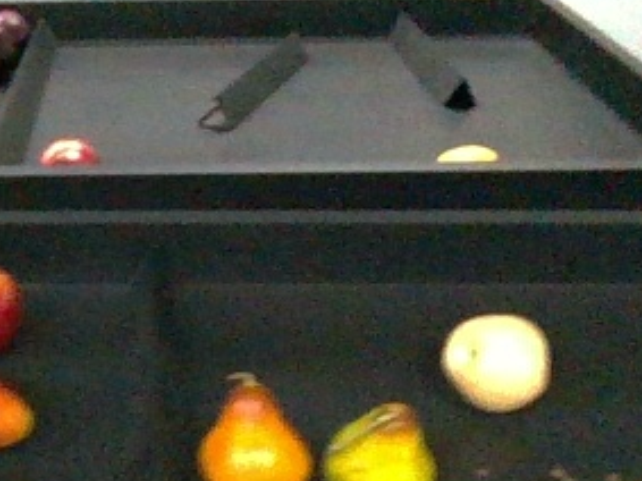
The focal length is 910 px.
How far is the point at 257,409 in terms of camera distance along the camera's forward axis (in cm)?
64.4

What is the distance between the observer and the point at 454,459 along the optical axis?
71.0 cm

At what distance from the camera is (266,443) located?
2.060ft

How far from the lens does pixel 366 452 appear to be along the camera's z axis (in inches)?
24.88

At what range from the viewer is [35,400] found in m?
0.722

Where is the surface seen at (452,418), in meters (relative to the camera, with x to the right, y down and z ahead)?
(0.106, 0.146, 0.752)

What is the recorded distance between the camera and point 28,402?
72.1cm

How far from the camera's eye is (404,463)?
2.066 feet

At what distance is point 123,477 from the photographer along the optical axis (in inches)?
25.61

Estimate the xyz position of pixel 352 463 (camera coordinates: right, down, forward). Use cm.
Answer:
(2.2, 15.6, 63.2)

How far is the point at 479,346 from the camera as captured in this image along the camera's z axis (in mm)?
762

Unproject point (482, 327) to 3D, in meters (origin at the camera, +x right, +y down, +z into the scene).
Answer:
(0.131, 0.074, 0.780)
